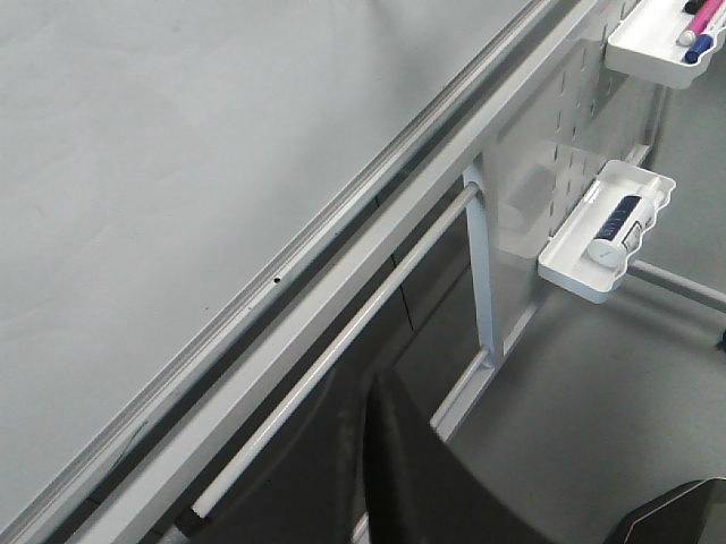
What is the depth value of the spot at pixel (x=357, y=206)? Use centimetres. Just the number.
30.3
From the camera, how far is the spot at pixel (x=625, y=328)? Use centimetres. Just the number.
105.8
Range to the spot at pixel (x=85, y=422)? Use centimetres. Just the number.
22.0
please estimate depth for the spot at pixel (x=703, y=297)
Use centimetres. Just the number.
101.0
how far away is the spot at pixel (x=357, y=206) from the spot at pixel (x=625, y=328)
Use centimetres. Just the number.
91.9
